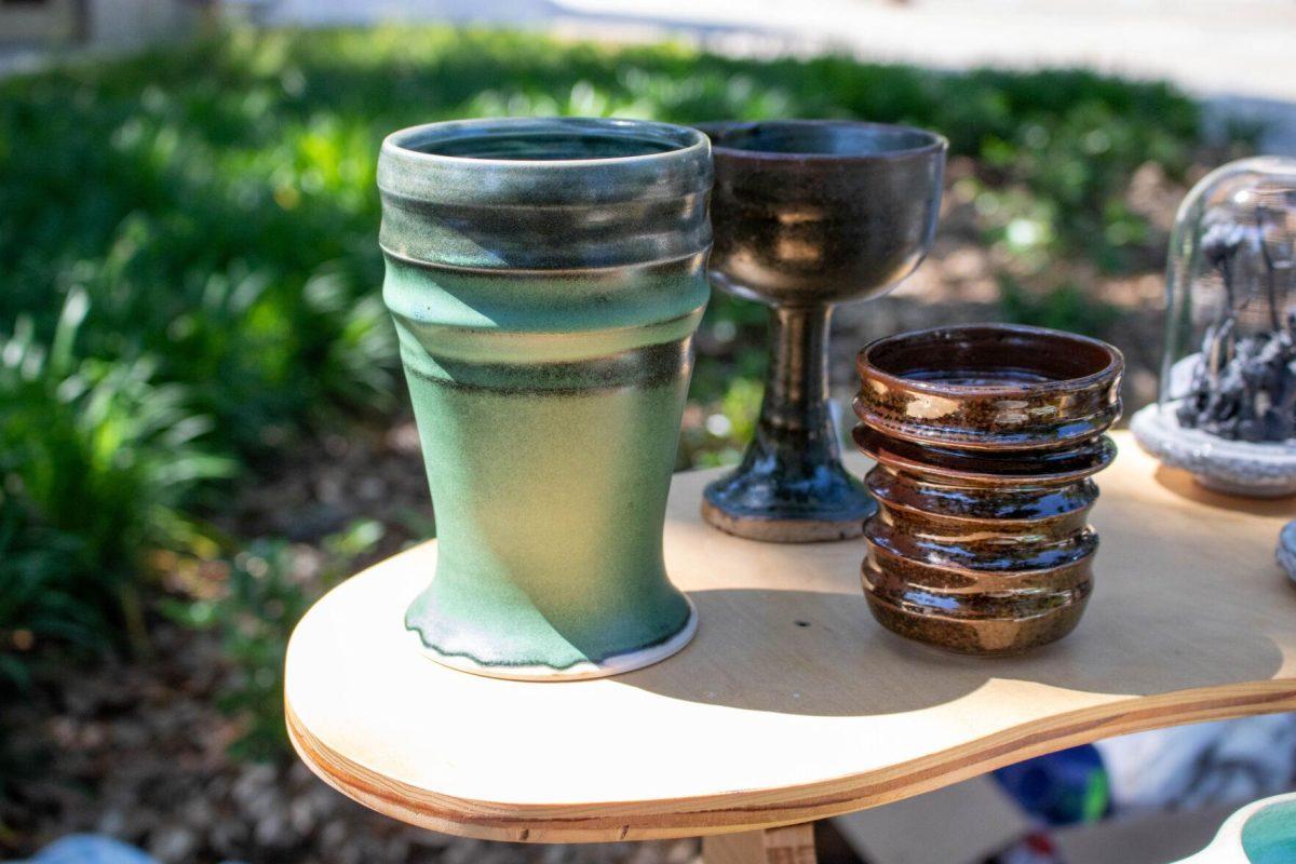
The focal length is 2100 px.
the vase foot seen at (570, 670) depth estimate (millimeters) ... 650
d(the bowl rim seen at (990, 389), the vase rim seen at (543, 124)) (millimeters) ... 166
the dark goblet seen at (804, 268) ↔ the vase foot seen at (570, 670) distance (millimeters) ... 162
